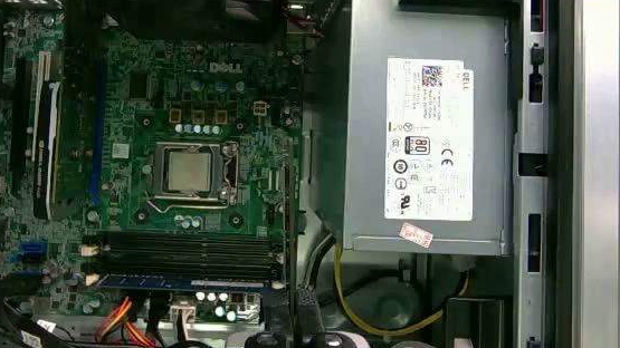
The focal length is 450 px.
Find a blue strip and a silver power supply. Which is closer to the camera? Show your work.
Blue strip: at (164, 282), depth ≈ 32.8 cm
Silver power supply: at (430, 139), depth ≈ 21.4 cm
Comparison: 21.4 < 32.8
Closer to the camera: silver power supply
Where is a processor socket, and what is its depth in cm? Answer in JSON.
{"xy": [190, 172], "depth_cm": 34.6}
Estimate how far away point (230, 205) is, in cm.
35.1
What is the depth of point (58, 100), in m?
0.283
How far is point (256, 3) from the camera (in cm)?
22.2
